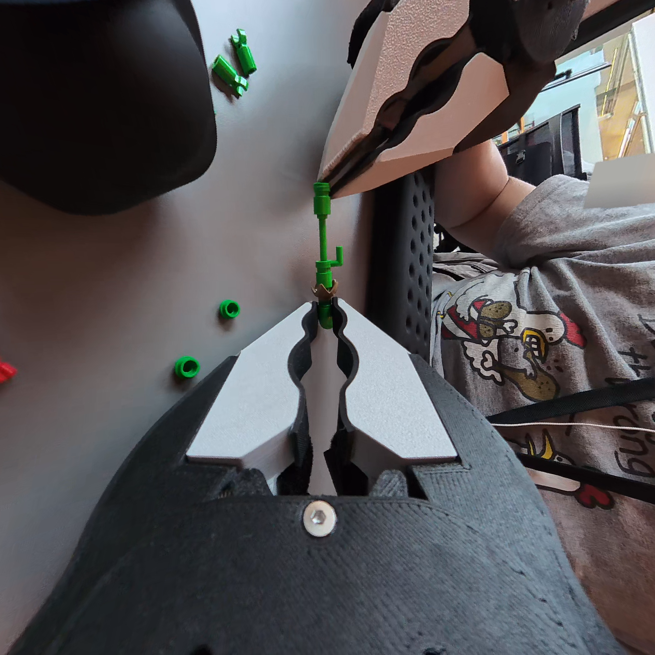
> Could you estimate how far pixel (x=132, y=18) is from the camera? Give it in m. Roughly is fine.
0.05 m
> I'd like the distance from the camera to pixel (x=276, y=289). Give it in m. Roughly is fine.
0.14 m
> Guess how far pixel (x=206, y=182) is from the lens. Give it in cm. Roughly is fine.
11 cm
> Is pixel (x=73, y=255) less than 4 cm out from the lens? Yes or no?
no
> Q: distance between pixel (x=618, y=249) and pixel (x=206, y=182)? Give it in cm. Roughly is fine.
35 cm
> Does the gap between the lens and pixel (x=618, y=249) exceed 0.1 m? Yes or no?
yes
